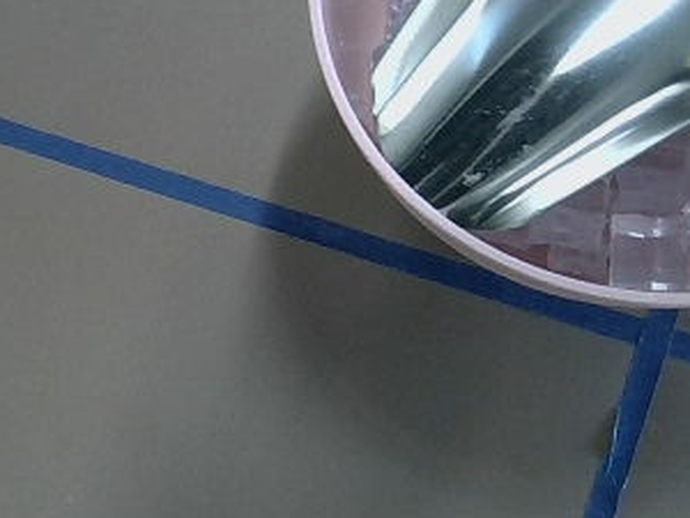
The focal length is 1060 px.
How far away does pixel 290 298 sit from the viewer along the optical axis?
0.394 metres

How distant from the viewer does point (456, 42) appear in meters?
0.339

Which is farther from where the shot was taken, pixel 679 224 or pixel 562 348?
pixel 562 348

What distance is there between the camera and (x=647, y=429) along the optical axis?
14.92 inches

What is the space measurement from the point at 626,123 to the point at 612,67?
0.018 m

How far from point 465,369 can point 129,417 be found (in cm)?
12.4

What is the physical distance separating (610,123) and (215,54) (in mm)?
163

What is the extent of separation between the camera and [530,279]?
12.04 inches

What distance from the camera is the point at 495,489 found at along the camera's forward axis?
375 mm

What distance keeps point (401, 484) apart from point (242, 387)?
0.067 meters

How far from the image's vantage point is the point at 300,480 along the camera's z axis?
0.378 m

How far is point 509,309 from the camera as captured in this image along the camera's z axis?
391 millimetres

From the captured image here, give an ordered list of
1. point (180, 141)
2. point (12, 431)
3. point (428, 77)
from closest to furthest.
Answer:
point (428, 77), point (12, 431), point (180, 141)

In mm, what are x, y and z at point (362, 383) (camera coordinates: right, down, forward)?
(6, 45, 386)

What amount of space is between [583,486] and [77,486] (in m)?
0.180

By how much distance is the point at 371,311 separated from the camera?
39.2 centimetres

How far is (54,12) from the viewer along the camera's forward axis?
42.6 centimetres

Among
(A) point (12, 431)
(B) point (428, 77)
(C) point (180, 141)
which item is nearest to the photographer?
(B) point (428, 77)

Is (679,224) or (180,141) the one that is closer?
(679,224)

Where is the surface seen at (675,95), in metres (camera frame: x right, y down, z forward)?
(0.096, -0.047, 0.325)

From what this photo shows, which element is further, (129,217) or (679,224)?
(129,217)

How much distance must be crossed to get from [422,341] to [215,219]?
0.090 meters

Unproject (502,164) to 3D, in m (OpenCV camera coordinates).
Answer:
(0.048, -0.029, 0.337)
